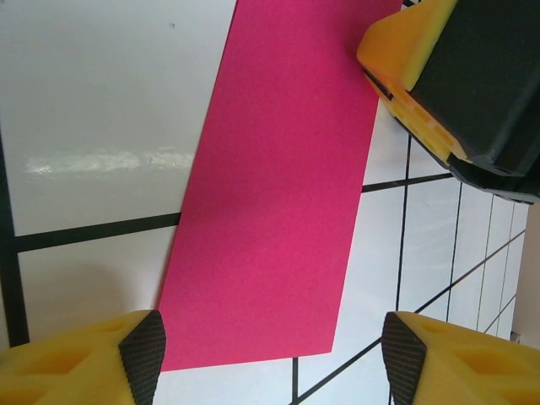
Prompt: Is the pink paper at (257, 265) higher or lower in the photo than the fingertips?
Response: higher

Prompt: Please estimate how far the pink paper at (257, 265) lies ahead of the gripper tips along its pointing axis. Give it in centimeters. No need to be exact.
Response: 4 cm

